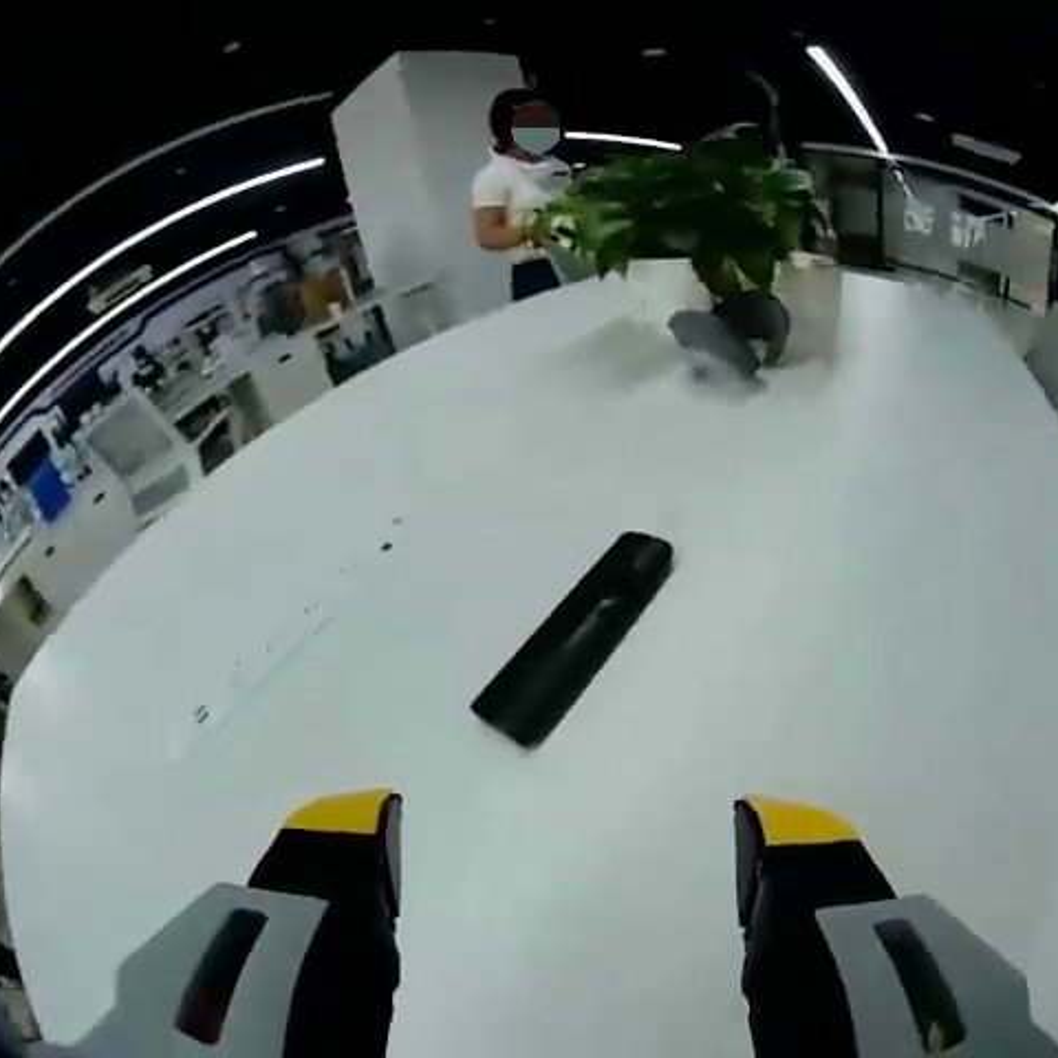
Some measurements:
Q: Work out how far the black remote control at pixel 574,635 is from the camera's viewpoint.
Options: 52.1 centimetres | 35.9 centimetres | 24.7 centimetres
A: 24.7 centimetres
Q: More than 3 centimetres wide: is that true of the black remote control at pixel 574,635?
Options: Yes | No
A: Yes
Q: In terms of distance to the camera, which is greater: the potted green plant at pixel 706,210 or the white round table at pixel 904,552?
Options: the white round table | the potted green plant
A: the potted green plant
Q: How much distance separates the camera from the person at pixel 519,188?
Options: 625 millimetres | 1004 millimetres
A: 1004 millimetres
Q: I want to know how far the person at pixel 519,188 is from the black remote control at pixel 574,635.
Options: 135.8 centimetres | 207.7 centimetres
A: 135.8 centimetres
